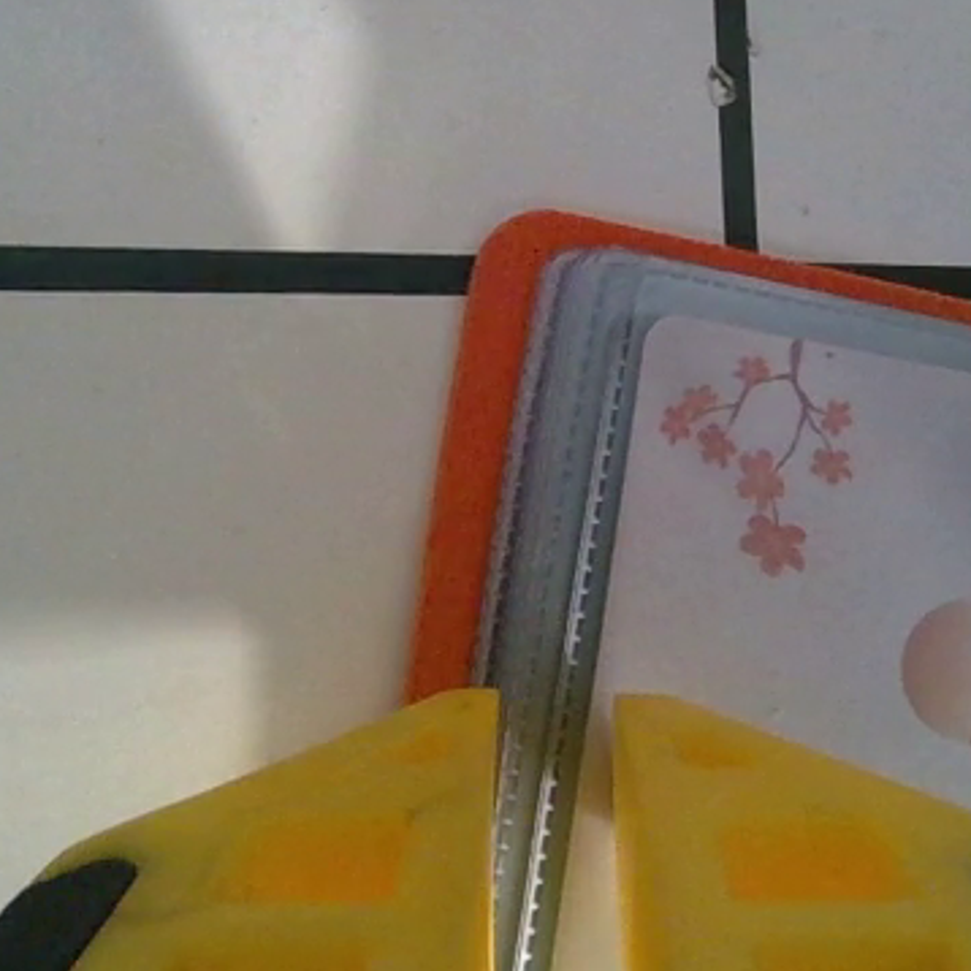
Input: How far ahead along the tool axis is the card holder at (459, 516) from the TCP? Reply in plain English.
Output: For the fingertips to be even with the card holder at (459, 516), the arm must advance 1.5 cm.
